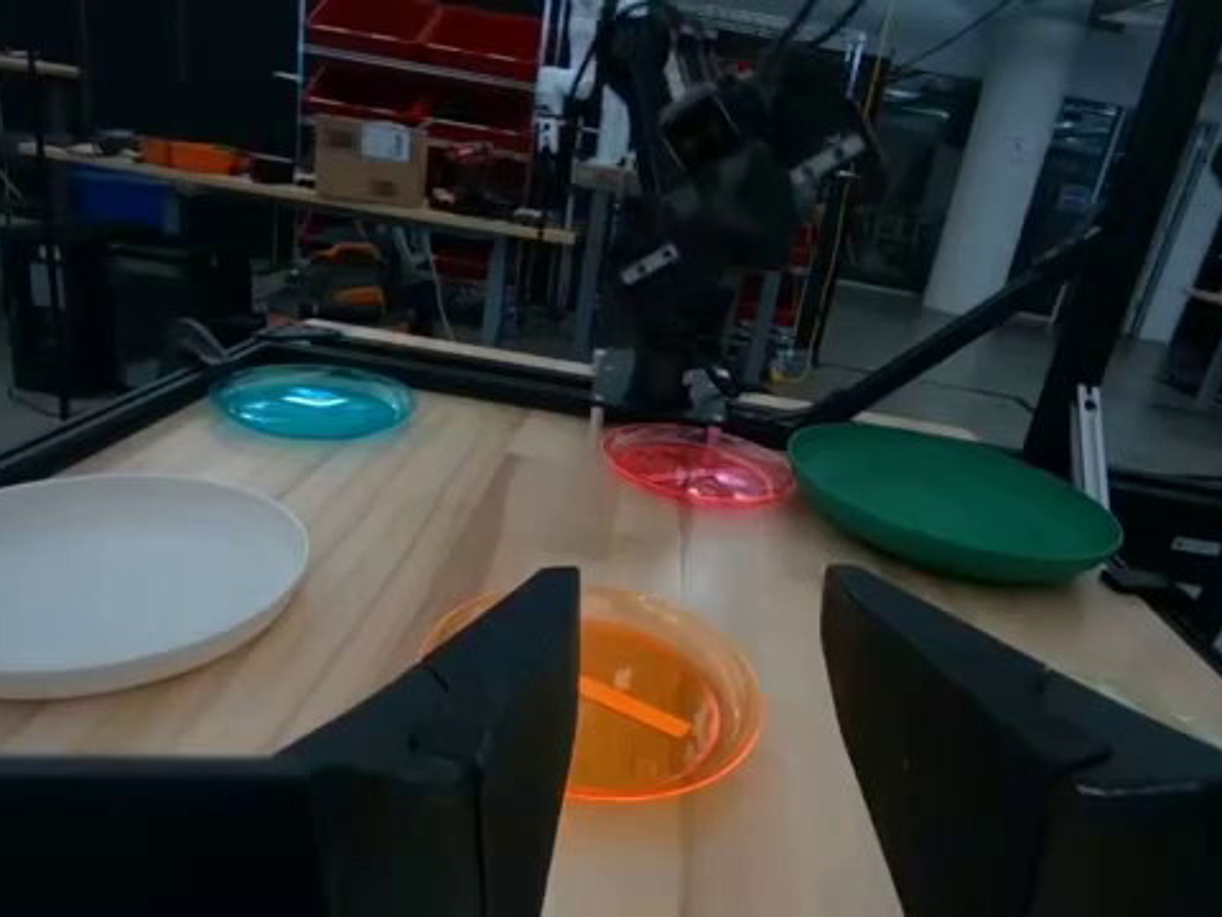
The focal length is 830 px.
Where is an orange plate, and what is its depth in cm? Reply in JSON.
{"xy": [668, 734], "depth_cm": 36.9}
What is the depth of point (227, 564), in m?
0.431
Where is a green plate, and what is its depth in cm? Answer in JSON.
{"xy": [961, 510], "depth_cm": 68.8}
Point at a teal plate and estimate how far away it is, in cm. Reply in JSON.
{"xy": [299, 403], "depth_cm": 64.4}
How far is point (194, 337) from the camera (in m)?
0.697
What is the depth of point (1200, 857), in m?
0.047
